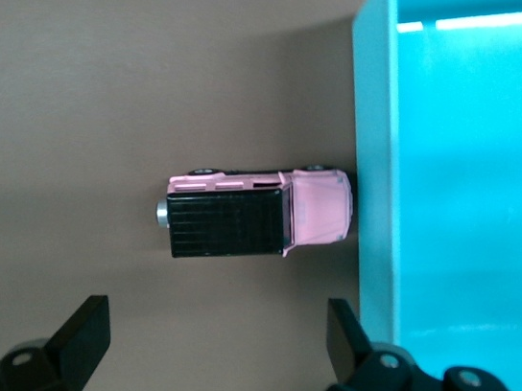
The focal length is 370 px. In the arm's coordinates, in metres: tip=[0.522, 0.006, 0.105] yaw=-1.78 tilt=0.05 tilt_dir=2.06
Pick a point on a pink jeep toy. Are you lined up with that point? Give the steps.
Pink jeep toy: at (217, 212)
Going straight down, the gripper lands at: (230, 257)
Offset right in the image ≈ -0.007 m
Offset up in the image ≈ 0.028 m
Image right, in the arm's axes = (cos(yaw), sin(yaw)) = (cos(-1.78), sin(-1.78)) = (-0.208, -0.978)
Image up, in the arm's axes = (-sin(yaw), cos(yaw)) = (0.978, -0.208)
Move = offset right × image right + offset up × image up = -0.007 × (-0.208, -0.978) + 0.028 × (0.978, -0.208) = (0.029, 0.001) m
New position = tip + move = (0.522, 0.006) + (0.029, 0.001) = (0.551, 0.007) m
Length of the move = √(0.029² + 0.001²) = 0.029 m
Lined up (within 0.02 m)? 0.029 ≥ 0.02, so no
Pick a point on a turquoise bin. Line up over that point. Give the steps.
Turquoise bin: at (451, 36)
Going straight down, the gripper lands at: (230, 257)
Offset right in the image ≈ 0.132 m
Offset up in the image ≈ 0.128 m
Image right, in the arm's axes = (cos(yaw), sin(yaw)) = (cos(-1.78), sin(-1.78)) = (-0.208, -0.978)
Image up, in the arm's axes = (-sin(yaw), cos(yaw)) = (0.978, -0.208)
Move = offset right × image right + offset up × image up = 0.132 × (-0.208, -0.978) + 0.128 × (0.978, -0.208) = (0.098, -0.156) m
New position = tip + move = (0.522, 0.006) + (0.098, -0.156) = (0.620, -0.150) m
Length of the move = √(0.098² + (-0.156)²) = 0.184 m
Lined up before the move (within 0.02 m)? 0.184 ≥ 0.02, so no
